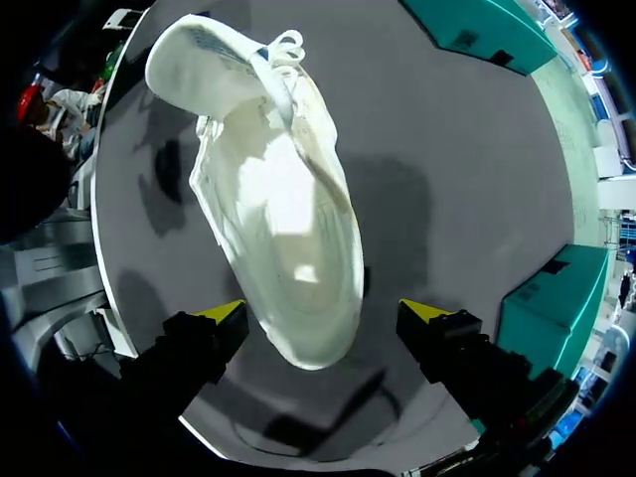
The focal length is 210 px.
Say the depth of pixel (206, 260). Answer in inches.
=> 8.2 in, roughly.
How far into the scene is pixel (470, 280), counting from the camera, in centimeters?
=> 21.2 cm from the camera.
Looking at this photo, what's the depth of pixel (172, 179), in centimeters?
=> Depth: 20.4 cm.
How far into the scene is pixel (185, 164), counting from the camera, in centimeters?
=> I'd say 20.4 cm.
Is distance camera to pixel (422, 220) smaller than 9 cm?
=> no
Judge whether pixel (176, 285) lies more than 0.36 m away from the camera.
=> no
